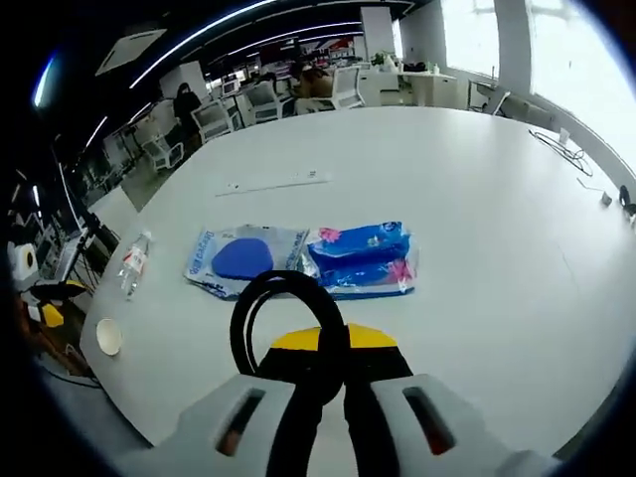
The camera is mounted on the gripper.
**Question:** Is pixel [205, 131] in front of pixel [397, 329], as seen from the camera? (Y/N)
**Answer:** N

**Question:** Checking: how far is pixel [446, 347] from my camera right now?
**Answer:** 17.8 cm

**Question:** Not the pixel distance, the real one: how far is pixel [431, 343] from pixel [251, 106]?
**Answer:** 295.4 cm

**Question:** Estimate the real-world distance between pixel [446, 347] and pixel [205, 131].
**Answer:** 313.8 cm

**Question:** How far is pixel [431, 343] from me, looking through this camera?
**Answer:** 18.6 cm

